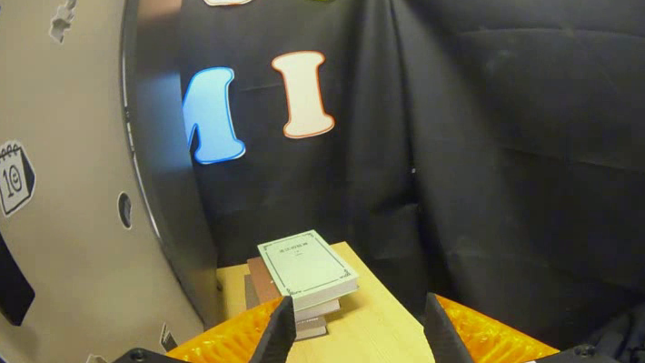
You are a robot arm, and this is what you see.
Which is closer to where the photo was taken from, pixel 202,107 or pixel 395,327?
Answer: pixel 395,327
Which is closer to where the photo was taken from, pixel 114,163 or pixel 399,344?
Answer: pixel 114,163
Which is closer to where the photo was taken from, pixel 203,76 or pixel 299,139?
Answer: pixel 203,76
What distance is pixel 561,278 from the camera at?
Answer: 54.3 cm
